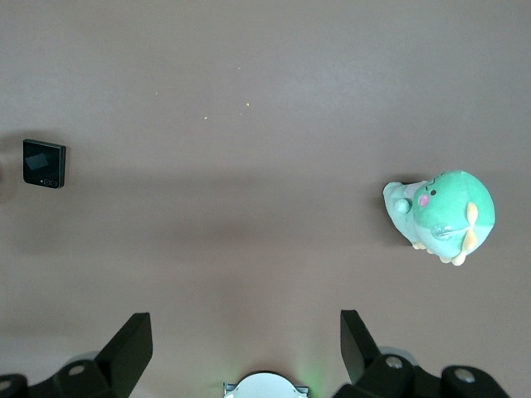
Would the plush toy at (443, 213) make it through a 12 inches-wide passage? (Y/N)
Y
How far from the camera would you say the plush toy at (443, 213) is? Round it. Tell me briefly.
The range from the camera to the plush toy at (443, 213) is 17 inches.
